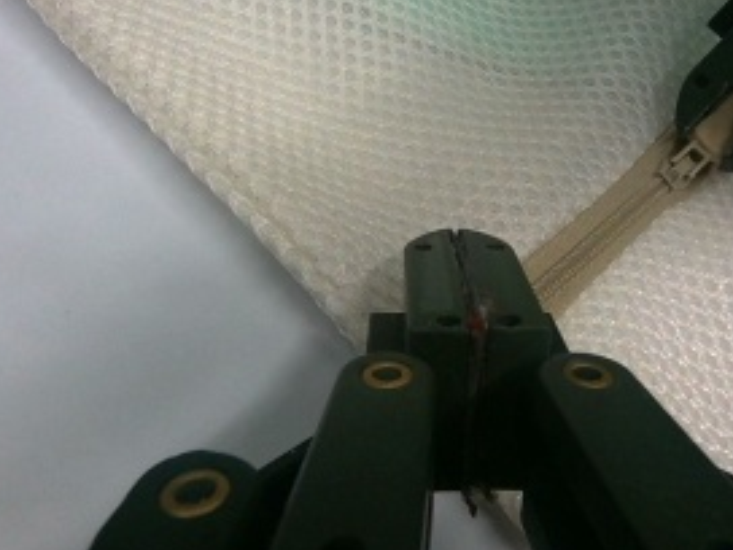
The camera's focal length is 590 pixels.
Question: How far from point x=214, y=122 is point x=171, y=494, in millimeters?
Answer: 91 mm

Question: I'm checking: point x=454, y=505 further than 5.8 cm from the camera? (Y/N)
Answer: Y

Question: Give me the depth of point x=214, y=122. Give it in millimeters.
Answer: 129 mm

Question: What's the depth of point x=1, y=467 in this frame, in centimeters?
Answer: 9.8 cm

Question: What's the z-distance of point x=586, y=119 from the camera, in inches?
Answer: 5.5 in

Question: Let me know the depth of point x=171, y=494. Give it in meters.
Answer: 0.057 m

